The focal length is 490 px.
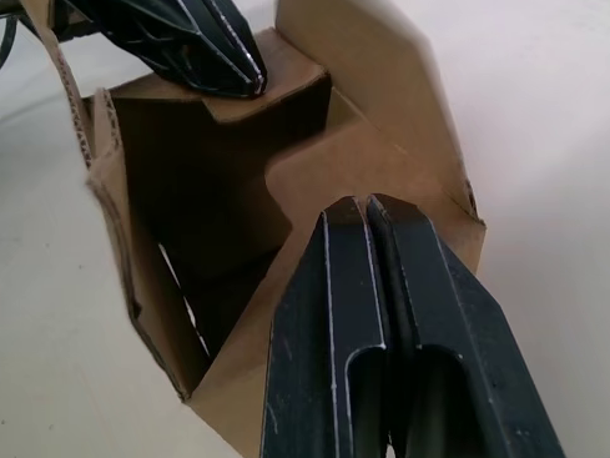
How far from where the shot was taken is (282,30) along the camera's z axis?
0.459 ft

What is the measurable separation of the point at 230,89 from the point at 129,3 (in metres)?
0.034

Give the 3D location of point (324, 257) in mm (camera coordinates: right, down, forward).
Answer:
(3, 4, 70)

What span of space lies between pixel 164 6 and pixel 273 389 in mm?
104

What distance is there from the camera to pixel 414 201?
114 millimetres

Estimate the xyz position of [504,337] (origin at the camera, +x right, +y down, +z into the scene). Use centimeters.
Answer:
(2.6, 1.4, 6.2)

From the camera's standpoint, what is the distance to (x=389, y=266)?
0.070 meters

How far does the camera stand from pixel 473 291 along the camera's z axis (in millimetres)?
68

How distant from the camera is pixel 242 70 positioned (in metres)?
0.122

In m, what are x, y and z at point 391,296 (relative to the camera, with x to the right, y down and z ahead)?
(0.012, 0.009, 0.067)

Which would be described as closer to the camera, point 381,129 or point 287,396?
point 287,396

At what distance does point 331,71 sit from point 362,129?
0.018 metres

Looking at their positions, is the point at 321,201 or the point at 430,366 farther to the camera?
the point at 321,201

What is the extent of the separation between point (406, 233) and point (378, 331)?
1.8 centimetres

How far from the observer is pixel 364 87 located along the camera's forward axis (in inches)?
4.76

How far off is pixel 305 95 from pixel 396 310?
8.1 cm

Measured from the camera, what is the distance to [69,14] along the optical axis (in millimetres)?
141

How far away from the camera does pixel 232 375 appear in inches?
3.57

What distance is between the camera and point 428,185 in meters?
0.116

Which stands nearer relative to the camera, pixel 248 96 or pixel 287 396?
pixel 287 396
